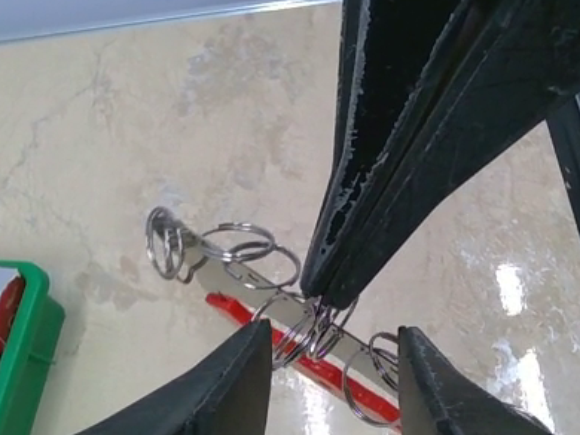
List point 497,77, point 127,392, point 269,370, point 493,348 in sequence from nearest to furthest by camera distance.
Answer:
point 497,77
point 269,370
point 493,348
point 127,392

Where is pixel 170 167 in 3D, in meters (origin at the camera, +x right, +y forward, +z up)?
(-0.106, 0.541, 0.045)

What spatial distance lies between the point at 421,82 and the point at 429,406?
51 mm

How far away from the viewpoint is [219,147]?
54.2 centimetres

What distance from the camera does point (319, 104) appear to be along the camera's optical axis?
1.790 feet

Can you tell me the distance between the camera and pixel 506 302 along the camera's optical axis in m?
0.428

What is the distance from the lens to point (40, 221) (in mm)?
537

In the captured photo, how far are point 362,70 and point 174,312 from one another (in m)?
0.407

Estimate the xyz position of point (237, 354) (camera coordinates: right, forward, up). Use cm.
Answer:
(-1.1, 11.9, -2.8)

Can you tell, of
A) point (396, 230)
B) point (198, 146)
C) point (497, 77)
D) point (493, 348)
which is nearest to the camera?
point (497, 77)

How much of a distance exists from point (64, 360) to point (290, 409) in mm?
185

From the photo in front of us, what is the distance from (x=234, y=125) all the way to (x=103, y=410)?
0.876ft

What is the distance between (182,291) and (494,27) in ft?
1.396

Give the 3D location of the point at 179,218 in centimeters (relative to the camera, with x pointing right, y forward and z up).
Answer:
(-9.3, 51.4, -0.2)

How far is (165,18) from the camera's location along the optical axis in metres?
0.645

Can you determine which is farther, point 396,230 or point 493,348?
point 493,348

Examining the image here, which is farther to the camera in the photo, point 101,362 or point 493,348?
point 101,362

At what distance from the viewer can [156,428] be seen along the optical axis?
84mm

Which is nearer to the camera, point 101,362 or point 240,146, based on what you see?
point 101,362

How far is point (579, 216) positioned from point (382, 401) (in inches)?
8.75

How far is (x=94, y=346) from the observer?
473 mm

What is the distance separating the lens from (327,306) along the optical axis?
135 millimetres

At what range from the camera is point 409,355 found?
118 millimetres
